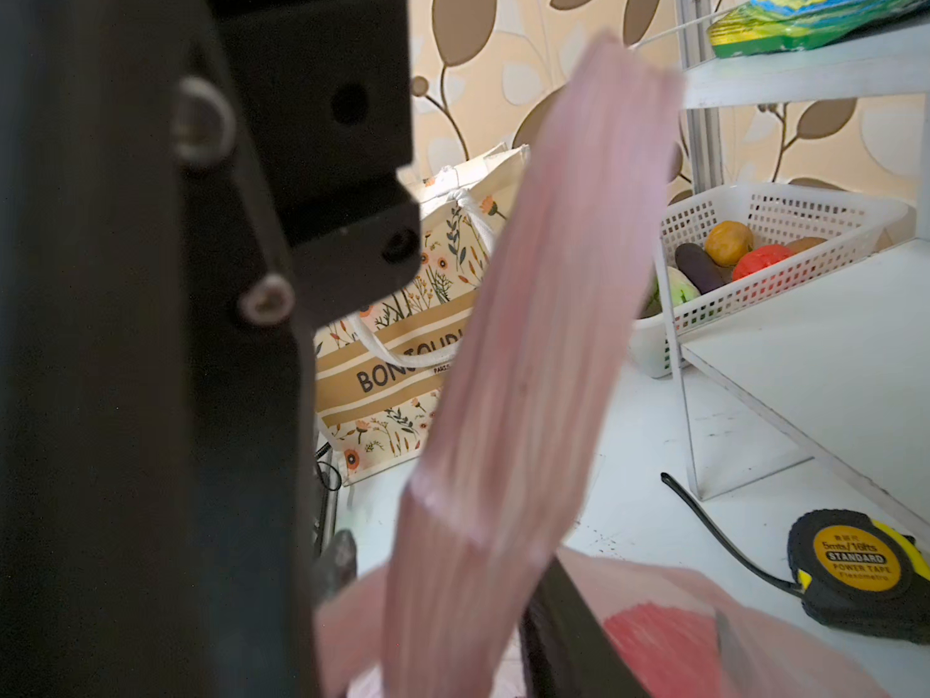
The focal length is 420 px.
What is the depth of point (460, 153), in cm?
68.1
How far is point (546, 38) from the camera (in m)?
0.643
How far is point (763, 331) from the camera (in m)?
0.300
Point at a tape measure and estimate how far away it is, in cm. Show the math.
Position in the image: (866, 586)
Edge pixels: (802, 603), (821, 510)
Apparent span = √((821 - 802)² + (603 - 510)²) = 95 px
Physical span ≈ 6.3 cm
Depth = focal length × physical span / apparent span = 420 × 6.3 / 95 = 27.9 cm
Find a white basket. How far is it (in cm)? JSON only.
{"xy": [782, 212], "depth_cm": 61.7}
